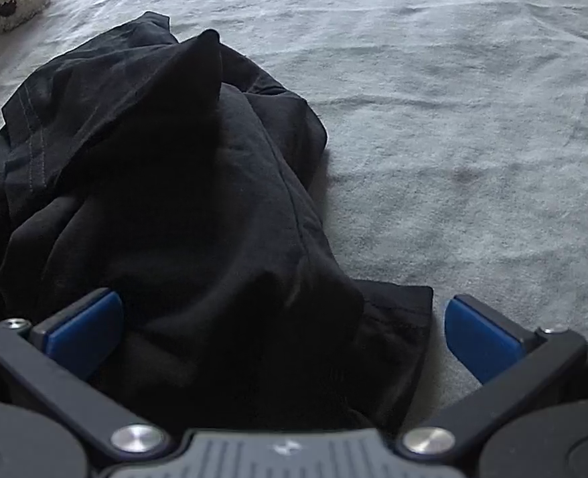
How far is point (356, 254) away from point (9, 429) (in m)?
0.177

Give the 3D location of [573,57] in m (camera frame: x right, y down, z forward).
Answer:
(0.207, -0.127, 0.306)

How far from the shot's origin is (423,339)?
0.580 feet

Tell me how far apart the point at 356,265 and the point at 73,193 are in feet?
0.395

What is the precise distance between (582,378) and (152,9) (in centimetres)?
41.3

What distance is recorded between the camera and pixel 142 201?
15.2 centimetres

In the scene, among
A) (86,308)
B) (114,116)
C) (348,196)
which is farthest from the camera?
(348,196)

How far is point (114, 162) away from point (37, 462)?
12.0 centimetres

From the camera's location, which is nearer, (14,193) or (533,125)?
(14,193)

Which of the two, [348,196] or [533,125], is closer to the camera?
[348,196]

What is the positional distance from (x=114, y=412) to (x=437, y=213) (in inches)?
7.64

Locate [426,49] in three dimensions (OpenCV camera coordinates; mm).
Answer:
(93, -130, 321)

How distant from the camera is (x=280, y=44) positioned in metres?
0.333

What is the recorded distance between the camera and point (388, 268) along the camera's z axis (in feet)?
0.701

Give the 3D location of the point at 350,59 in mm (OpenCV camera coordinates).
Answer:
(38, -119, 317)

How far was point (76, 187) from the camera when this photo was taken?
158mm

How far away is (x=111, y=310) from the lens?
12.6 centimetres

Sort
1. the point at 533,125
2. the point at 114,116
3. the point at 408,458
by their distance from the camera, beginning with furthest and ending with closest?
1. the point at 533,125
2. the point at 114,116
3. the point at 408,458

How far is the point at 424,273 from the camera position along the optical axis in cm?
21.1

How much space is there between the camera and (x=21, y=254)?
14.9cm

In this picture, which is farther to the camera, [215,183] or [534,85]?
[534,85]

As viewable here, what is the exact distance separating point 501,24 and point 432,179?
184mm

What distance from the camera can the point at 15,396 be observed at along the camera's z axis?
7.3cm
